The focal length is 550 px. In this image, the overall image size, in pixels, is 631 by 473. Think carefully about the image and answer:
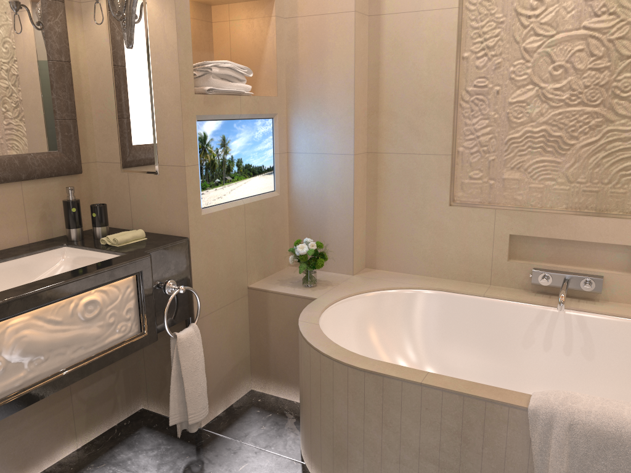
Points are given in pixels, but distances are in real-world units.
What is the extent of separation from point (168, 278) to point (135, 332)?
0.81ft

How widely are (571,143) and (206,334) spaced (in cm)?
175

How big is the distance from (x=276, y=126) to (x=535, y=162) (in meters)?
1.21

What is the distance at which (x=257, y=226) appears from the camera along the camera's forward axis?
8.55 feet

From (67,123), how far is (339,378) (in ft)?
4.74

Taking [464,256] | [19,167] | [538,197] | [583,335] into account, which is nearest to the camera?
[19,167]

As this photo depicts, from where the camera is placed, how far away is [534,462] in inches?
59.3

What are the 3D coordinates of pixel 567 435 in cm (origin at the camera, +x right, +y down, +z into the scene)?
(66, 52, 143)

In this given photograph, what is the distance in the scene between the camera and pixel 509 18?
91.4 inches

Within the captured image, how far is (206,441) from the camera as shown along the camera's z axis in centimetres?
228

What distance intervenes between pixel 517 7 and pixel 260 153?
50.5 inches

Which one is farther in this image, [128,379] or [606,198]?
[128,379]

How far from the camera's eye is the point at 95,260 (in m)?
2.02

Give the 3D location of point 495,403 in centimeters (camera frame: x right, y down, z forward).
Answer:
(51, 48, 156)

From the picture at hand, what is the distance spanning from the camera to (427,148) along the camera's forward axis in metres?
2.57

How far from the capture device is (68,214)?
2.11 meters

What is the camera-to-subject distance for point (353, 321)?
245cm

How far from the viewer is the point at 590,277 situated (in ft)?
7.60

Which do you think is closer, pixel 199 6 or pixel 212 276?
pixel 212 276

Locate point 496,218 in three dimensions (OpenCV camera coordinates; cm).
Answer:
(83, -8, 249)

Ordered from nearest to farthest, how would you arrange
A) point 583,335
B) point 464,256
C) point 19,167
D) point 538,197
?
point 19,167
point 583,335
point 538,197
point 464,256

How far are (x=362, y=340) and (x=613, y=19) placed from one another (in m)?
1.67

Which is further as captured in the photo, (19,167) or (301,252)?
(301,252)
